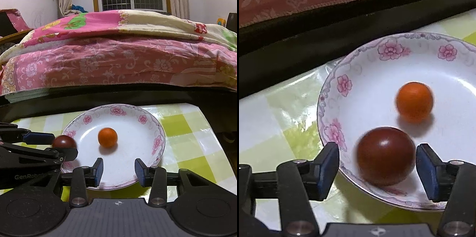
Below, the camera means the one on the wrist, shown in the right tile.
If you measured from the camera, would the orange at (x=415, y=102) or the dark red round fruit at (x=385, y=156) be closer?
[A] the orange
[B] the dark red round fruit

B

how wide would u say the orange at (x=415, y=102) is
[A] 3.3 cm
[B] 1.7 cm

A

